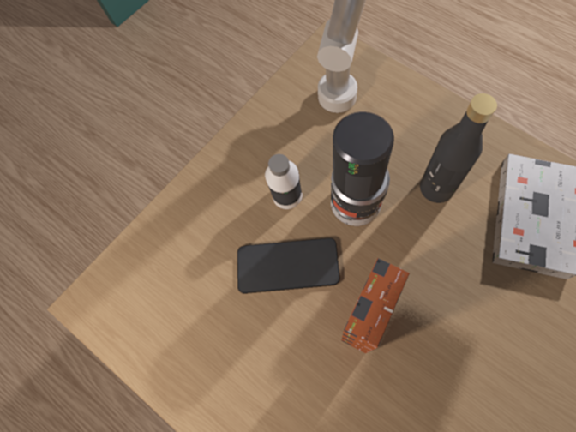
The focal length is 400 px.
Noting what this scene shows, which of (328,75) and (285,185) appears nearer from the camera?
(285,185)

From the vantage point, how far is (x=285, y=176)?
23.52 inches

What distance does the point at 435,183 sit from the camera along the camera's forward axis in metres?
0.605

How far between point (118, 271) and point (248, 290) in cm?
21.5

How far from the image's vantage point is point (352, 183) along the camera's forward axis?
1.704ft

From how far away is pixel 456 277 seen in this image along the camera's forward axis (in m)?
0.614

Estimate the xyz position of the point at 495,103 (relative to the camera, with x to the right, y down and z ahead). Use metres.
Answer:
(0.242, -0.132, 0.455)

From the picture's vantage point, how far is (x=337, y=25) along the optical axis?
57.3 centimetres

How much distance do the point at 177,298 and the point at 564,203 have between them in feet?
2.066

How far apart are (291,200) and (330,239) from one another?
9.0cm

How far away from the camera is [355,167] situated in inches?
18.76

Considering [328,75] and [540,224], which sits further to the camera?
[328,75]

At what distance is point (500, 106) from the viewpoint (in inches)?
56.78

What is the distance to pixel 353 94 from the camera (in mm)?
715

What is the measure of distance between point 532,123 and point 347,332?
135.5 centimetres

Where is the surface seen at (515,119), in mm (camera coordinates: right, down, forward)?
(834, -354, 1417)

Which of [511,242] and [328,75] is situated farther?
[328,75]
